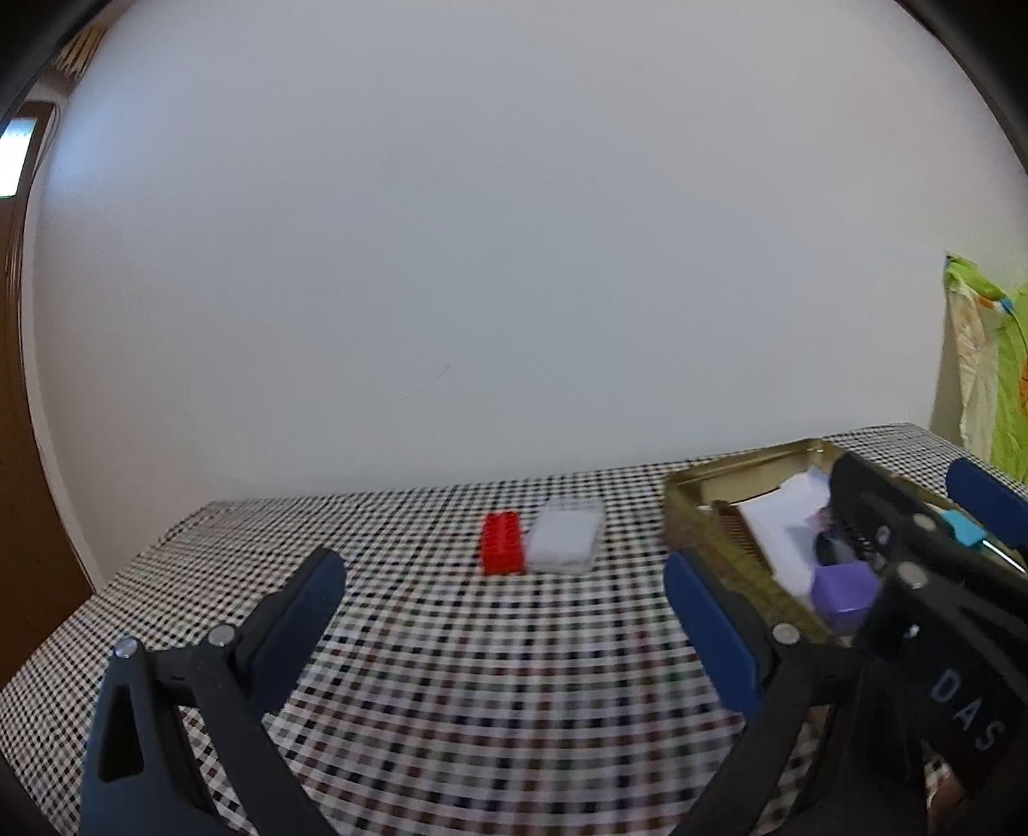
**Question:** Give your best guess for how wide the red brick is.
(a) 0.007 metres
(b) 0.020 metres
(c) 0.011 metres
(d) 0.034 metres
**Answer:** d

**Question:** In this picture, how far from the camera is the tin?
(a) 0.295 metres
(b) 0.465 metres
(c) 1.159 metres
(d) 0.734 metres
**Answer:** a

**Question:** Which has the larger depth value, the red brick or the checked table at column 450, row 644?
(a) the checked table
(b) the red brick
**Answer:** b

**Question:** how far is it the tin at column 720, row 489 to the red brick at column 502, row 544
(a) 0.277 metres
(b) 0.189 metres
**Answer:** b

